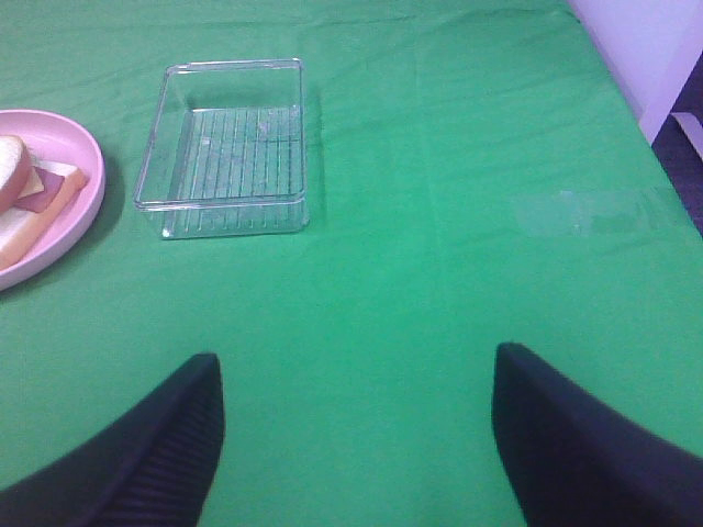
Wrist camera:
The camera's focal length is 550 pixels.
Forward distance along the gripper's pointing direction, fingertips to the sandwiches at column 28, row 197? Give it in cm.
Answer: ~33.9 cm
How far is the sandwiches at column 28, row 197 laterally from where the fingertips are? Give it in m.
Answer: left by 0.256 m
